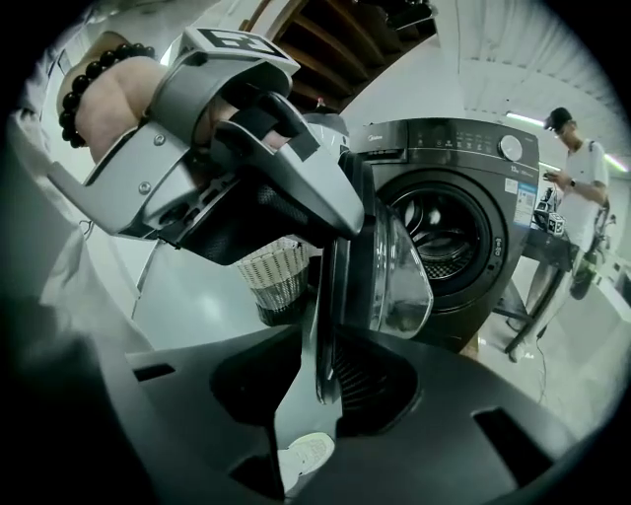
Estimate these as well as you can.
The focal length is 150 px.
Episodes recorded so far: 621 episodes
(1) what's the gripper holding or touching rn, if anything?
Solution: The jaws are by a dark edge in the middle of the view, but it's not clear whether they're touching it.
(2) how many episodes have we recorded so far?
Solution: We've recorded 621 episodes so far.
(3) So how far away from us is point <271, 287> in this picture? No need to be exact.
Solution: Approx. 0.63 m.
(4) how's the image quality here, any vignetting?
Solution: Yes, it's a strongly distorted fisheye view with black corners, but the middle is bright enough to see clearly.
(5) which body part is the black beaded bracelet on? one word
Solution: Wrist
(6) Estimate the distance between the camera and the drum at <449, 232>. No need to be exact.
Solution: Approx. 0.66 m.
